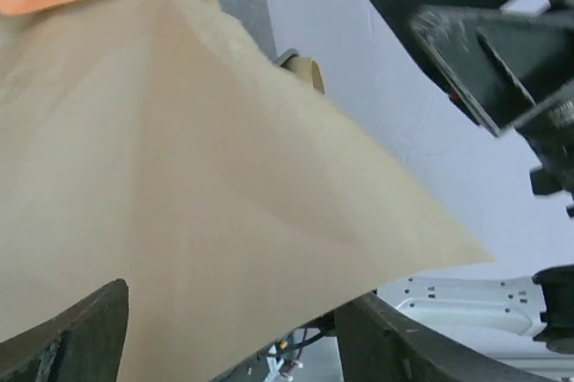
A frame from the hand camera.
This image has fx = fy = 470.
1. Relative to where the hand is now, is the orange-tan paper seen at (45, 156) left or right?
left
2. What depth would a depth sensor at the camera report for the orange-tan paper seen at (45, 156)? [cm] Roughly is fine. Spell it out.
twenty-seven centimetres
